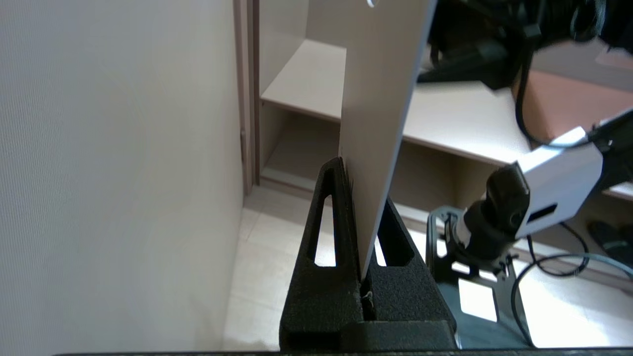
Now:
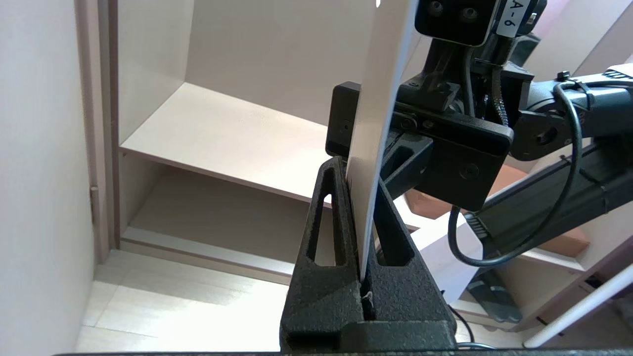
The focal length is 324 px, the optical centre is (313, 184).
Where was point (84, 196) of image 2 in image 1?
[236, 138]
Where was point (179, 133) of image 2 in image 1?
[303, 84]
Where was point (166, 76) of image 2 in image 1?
[291, 34]
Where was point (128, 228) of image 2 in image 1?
[265, 168]
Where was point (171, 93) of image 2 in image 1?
[295, 49]
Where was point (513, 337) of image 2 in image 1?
out of view
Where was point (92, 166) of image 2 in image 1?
[241, 113]
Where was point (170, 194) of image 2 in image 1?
[295, 141]
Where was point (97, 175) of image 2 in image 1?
[245, 121]
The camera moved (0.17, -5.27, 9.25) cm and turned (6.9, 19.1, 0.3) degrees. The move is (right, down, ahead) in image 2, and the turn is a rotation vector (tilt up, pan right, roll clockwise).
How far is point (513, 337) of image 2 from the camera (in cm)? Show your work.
Match in image 1: out of view, so can't triangulate
Depth by eye ≈ 128.1 cm
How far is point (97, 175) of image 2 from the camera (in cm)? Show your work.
Match in image 1: (245, 121)
Lens distortion: small
Corrected for the turn = (245, 121) rotated by (-6.9, -19.1, -0.3) degrees = (121, 156)
Parallax in x = 121 − 97 = 24 px
Pixels from centre = 121 − 313 = -192 px
Depth = (focal length × move right − pixels from centre × move ahead) ÷ parallax = (324 × 0.17 − (-192) × 9.25) ÷ 24 = (55.08 − (-1776)) ÷ 24 = 1831.08 ÷ 24 = 76.3 cm
